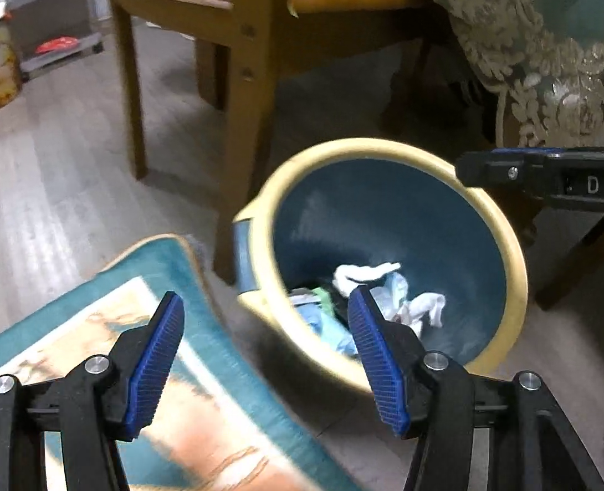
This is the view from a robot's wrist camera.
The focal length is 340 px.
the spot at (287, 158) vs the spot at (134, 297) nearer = The spot at (134, 297)
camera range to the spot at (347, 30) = 28.4 centimetres
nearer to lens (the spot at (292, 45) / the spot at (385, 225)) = The spot at (292, 45)
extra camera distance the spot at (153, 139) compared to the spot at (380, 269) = 22.2 centimetres
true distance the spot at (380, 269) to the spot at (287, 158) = 35.2 centimetres
